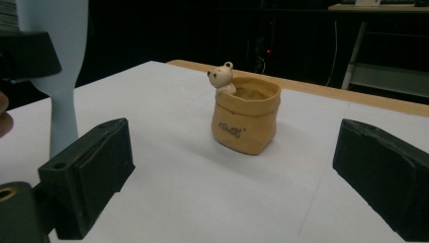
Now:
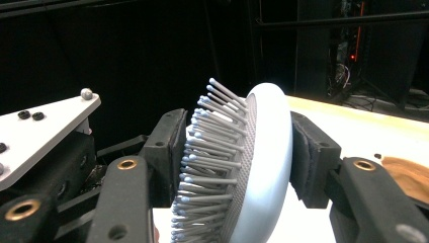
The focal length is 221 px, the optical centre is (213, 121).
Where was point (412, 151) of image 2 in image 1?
hidden
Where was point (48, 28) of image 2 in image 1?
out of view
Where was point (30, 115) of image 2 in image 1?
moved
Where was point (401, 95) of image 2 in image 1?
hidden
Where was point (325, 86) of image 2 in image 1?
hidden
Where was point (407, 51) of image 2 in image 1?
[305, 47]
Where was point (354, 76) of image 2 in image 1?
[269, 67]
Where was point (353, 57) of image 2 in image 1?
[269, 51]
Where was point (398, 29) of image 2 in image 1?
[299, 28]
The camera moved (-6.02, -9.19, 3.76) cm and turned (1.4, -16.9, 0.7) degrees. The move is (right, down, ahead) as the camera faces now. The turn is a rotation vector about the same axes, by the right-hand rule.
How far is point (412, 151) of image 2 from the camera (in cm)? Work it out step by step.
Same point in image 1: hidden, so can't triangulate
Depth by eye: about 33.2 cm
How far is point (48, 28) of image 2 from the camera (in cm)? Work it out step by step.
Same point in image 1: out of view, so can't triangulate
Depth by eye: about 86.1 cm
